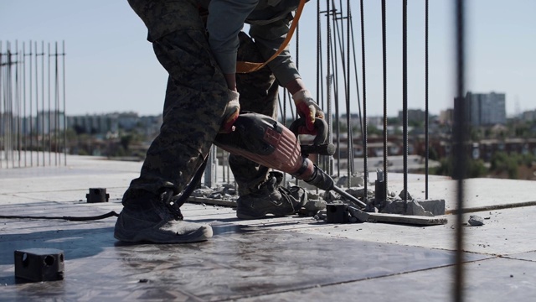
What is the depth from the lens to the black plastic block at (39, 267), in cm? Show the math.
Opposite edges: (14, 265), (64, 265)
Actual size parallel to the image plane ≈ 15.6 cm
Apparent size = 64 - 14 = 50 px
Focal length ≈ 730 px
Depth = focal length × actual size / apparent size = 730 × 15.6 / 50 = 227.8 cm
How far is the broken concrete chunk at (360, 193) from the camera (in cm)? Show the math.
Opposite edges: (345, 190), (373, 190)
Actual size parallel to the image plane ≈ 18.0 cm
Apparent size = 373 - 345 = 28 px
Depth = focal length × actual size / apparent size = 730 × 18.0 / 28 = 469.3 cm
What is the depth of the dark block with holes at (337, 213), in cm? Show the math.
Opposite edges: (326, 213), (348, 213)
Actual size parallel to the image plane ≈ 11.5 cm
Apparent size = 348 - 326 = 22 px
Depth = focal length × actual size / apparent size = 730 × 11.5 / 22 = 381.6 cm
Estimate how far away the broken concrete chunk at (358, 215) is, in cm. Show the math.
Opposite edges: (347, 207), (369, 216)
Actual size parallel to the image plane ≈ 12.1 cm
Apparent size = √((369 - 347)² + (216 - 207)²) = 24 px
Depth = focal length × actual size / apparent size = 730 × 12.1 / 24 = 368.0 cm
